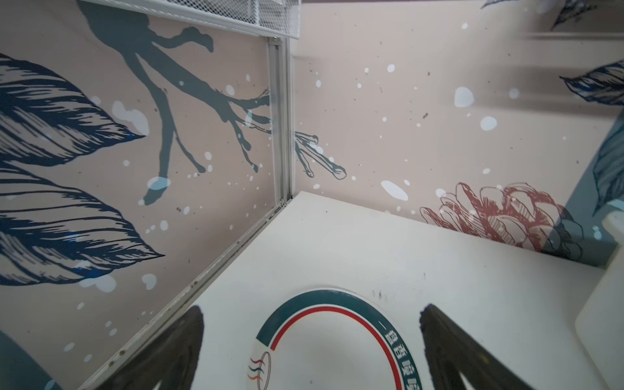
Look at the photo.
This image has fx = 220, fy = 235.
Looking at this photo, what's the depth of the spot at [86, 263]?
24.3 cm.

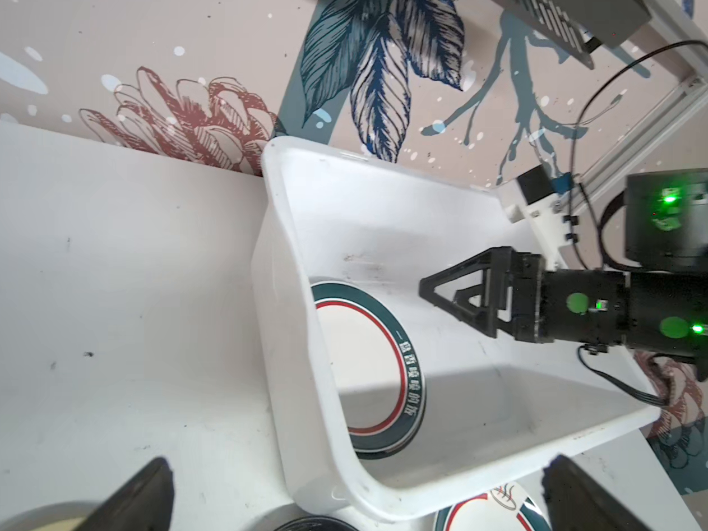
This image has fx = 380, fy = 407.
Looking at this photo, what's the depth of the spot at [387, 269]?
55.0 cm.

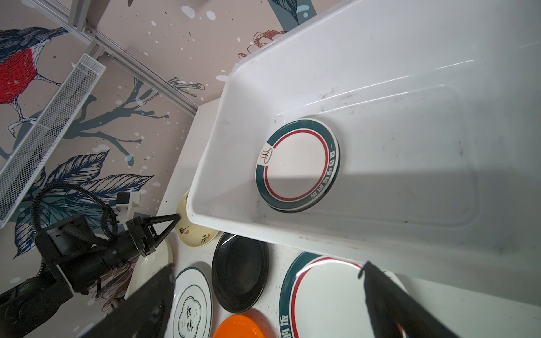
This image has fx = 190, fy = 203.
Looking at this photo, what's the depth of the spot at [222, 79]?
67.6 cm.

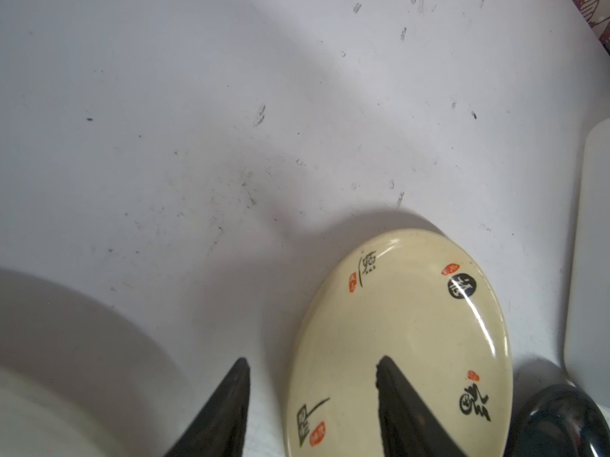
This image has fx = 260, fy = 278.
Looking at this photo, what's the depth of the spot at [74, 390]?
9.7 cm.

